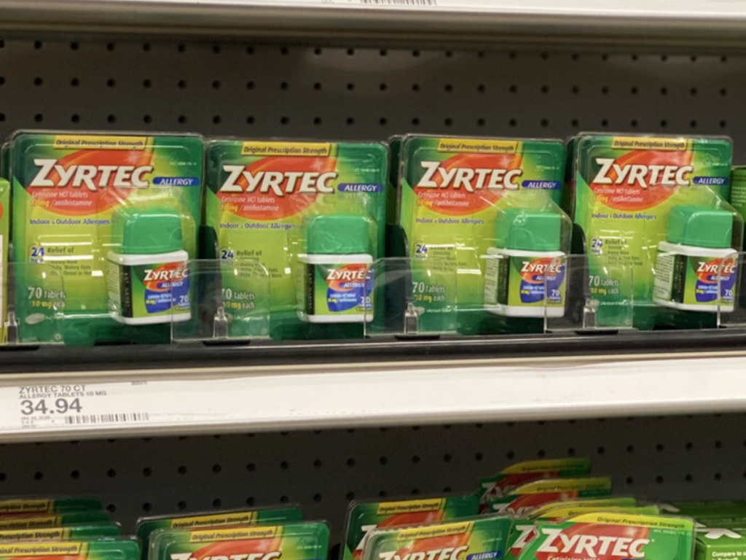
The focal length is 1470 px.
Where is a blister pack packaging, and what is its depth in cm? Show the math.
Pixel: (103, 234)
Edge pixels: (84, 344), (120, 133)
Span in the image = √((120 − 84)² + (344 − 133)²) = 214 px
Real span ≈ 14.5 cm
Depth = focal length × real span ÷ span in the image = 1470 × 14.5 ÷ 214 = 99.6 cm
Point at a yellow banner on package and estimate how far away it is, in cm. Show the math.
Pixel: (99, 143)
Edge pixels: (53, 142), (147, 143)
Span in the image = √((147 − 53)² + (143 − 142)²) = 94 px
Real span ≈ 6.5 cm
Depth = focal length × real span ÷ span in the image = 1470 × 6.5 ÷ 94 = 101.6 cm
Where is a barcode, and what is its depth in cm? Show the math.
Pixel: (107, 418)
Edge pixels: (65, 421), (149, 415)
Span in the image = √((149 − 65)² + (421 − 415)²) = 84 px
Real span ≈ 5.4 cm
Depth = focal length × real span ÷ span in the image = 1470 × 5.4 ÷ 84 = 94.5 cm
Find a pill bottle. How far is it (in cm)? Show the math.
Pixel: (148, 267)
Edge pixels: (144, 209), (151, 324)
Span in the image = √((151 − 144)² + (324 − 209)²) = 115 px
Real span ≈ 7.5 cm
Depth = focal length × real span ÷ span in the image = 1470 × 7.5 ÷ 115 = 95.9 cm
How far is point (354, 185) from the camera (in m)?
1.065
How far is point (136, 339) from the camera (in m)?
0.970
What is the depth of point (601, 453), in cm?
134.7
